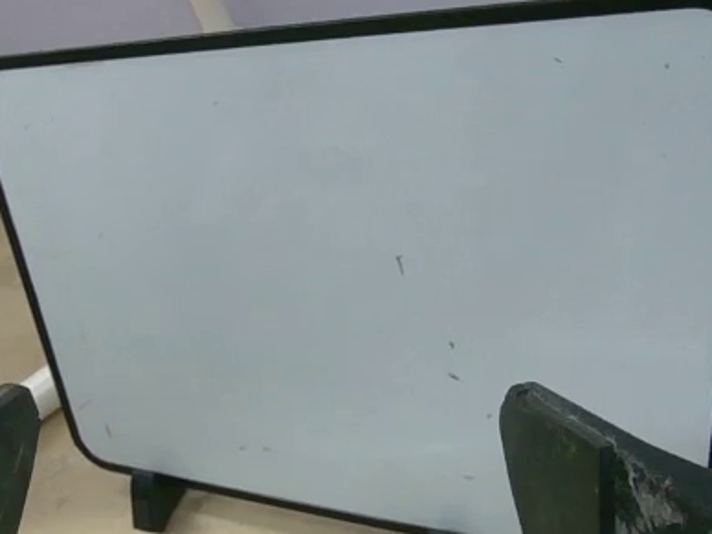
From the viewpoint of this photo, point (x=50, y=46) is 26.4 in away.
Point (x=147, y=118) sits 11.8 in from the camera.
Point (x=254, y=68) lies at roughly 10.8 in from the camera.
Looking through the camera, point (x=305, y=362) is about 12.7 in away.
